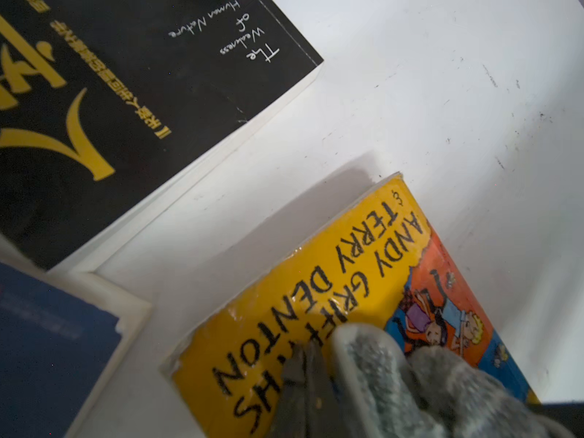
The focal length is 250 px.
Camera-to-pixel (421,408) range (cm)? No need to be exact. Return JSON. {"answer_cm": 8}
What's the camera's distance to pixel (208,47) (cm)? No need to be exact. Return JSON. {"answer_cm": 12}
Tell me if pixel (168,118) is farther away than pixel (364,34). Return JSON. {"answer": false}
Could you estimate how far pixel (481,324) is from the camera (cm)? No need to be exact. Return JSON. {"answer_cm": 12}
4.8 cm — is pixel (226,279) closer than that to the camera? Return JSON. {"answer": false}
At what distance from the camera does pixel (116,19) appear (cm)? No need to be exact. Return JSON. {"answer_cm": 11}
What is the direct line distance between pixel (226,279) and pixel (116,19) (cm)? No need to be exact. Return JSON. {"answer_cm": 12}
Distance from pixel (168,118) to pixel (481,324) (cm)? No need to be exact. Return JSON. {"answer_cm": 17}
